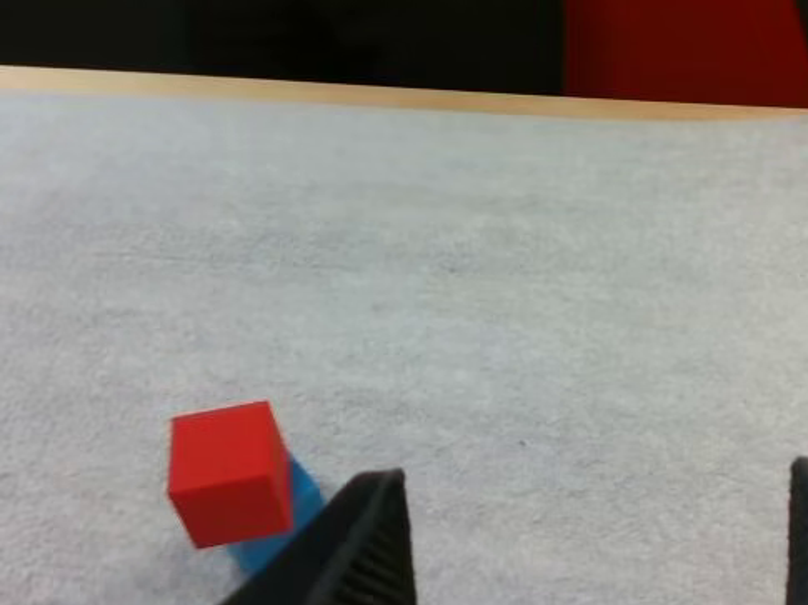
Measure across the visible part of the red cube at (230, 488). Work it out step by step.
Actual size ≈ 5.1 cm
Endpoints: (217, 410), (239, 541)
Size in pixels = √((239 - 217)² + (541 - 410)²) = 133 px
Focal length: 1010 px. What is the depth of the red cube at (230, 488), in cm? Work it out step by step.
Depth = focal length × actual size / size in pixels = 1010 × 5.1 / 133 = 38.7 cm
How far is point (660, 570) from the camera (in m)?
0.42
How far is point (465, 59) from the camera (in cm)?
90.7
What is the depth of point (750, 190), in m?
0.64
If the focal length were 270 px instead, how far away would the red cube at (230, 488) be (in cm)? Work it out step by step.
Depth = focal length × actual size / size in pixels = 270 × 5.1 / 133 = 10.4 cm
